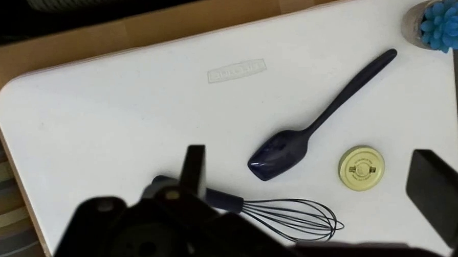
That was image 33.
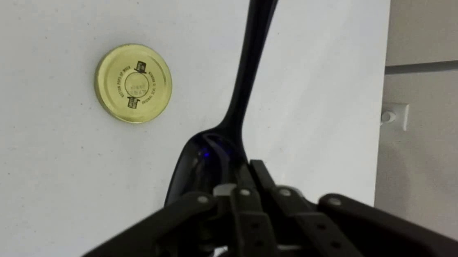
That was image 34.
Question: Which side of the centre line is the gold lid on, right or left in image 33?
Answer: Right.

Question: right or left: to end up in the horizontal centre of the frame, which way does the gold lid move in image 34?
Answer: Right.

